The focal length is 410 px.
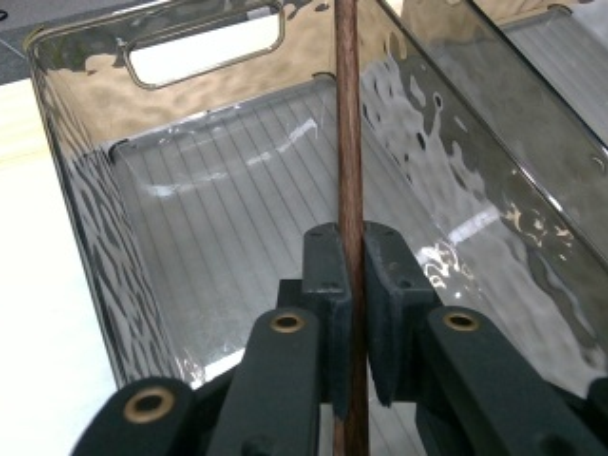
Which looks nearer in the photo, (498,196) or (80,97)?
(498,196)

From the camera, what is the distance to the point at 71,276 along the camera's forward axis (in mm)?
207

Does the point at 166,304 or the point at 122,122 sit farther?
the point at 122,122

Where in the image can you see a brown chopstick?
(348,143)

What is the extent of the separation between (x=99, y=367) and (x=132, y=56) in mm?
151

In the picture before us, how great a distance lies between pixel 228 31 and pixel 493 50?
13.3cm

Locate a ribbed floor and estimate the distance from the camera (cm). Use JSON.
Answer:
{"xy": [227, 219], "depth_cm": 22.1}

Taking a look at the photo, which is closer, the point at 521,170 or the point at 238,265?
the point at 521,170

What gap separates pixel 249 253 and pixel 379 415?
0.097m

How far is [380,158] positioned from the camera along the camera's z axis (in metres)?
0.237

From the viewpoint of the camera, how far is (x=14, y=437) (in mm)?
174

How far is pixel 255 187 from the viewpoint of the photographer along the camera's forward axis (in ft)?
0.753

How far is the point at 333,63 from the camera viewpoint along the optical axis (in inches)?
10.24

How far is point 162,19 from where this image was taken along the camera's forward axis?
0.198m

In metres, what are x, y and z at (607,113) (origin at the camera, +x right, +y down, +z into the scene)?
(0.195, -0.074, 0.258)

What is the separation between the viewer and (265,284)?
0.672ft

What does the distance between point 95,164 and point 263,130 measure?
3.70 inches

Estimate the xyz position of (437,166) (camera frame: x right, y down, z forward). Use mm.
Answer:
(65, -30, 197)

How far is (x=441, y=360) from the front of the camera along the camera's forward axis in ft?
0.209
